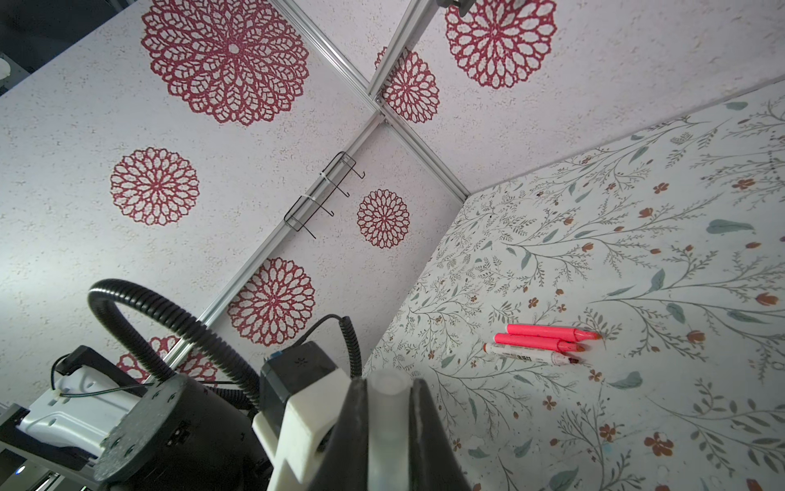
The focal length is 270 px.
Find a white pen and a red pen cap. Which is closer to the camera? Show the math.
White pen: at (513, 352), depth ≈ 35.7 cm
Red pen cap: at (570, 334), depth ≈ 31.6 cm
Compare the depths: 31.6 < 35.7
Closer to the camera: red pen cap
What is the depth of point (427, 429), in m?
0.070
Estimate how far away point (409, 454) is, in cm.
7.9
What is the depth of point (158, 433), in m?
0.151
